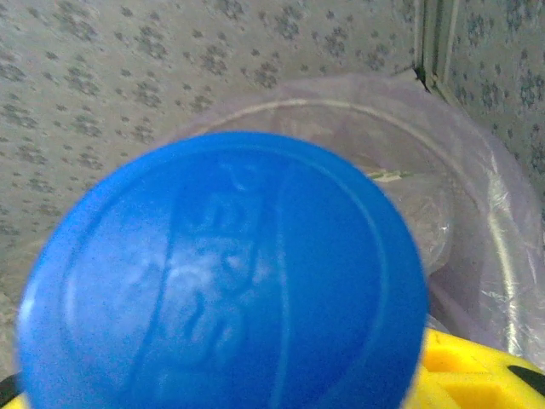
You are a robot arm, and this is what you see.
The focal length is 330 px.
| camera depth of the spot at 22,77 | 43.3 cm |
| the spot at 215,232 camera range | 6.0 cm |
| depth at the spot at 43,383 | 5.0 cm |
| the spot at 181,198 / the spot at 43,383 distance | 3.6 cm |
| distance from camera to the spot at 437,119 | 18.2 cm |
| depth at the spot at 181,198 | 6.2 cm |
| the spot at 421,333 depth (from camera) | 5.4 cm |
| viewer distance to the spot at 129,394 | 4.9 cm |
